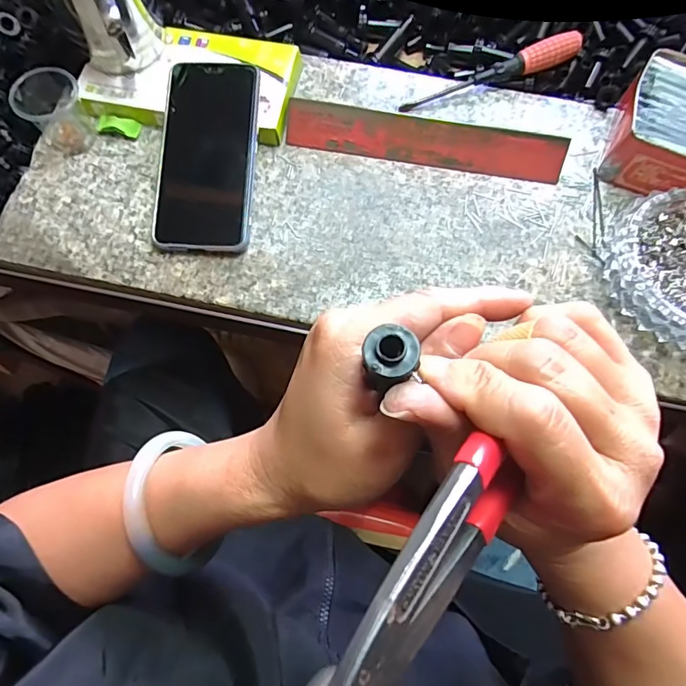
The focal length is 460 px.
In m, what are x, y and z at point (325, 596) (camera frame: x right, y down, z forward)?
(-0.013, 0.190, 0.347)

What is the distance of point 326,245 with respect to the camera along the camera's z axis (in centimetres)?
37.1

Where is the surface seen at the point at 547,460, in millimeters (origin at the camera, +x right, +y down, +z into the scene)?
(57, 33, 130)

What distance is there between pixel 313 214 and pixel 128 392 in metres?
0.271

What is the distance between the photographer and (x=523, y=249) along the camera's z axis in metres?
0.371

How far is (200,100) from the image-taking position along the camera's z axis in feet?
1.248

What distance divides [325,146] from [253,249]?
0.366 feet

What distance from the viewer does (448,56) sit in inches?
17.46

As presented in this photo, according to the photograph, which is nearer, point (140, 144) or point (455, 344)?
point (455, 344)

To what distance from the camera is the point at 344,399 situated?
165mm

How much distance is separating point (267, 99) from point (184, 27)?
0.114 meters

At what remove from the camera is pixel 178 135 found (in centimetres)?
37.4

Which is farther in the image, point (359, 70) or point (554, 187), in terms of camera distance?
point (359, 70)

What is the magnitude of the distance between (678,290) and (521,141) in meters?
0.167

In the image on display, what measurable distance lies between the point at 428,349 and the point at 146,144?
348 millimetres

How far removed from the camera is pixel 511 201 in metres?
0.385

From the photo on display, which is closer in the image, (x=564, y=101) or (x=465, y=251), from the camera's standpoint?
(x=465, y=251)

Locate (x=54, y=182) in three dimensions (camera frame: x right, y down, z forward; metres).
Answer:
(-0.240, -0.134, 0.385)

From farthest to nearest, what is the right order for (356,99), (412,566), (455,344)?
1. (356,99)
2. (455,344)
3. (412,566)

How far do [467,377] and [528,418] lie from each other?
2.2 cm

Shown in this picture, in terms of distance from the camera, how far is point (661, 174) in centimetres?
36.5

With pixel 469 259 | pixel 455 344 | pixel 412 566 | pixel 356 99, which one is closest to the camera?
pixel 412 566

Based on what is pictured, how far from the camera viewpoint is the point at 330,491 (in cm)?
17.4
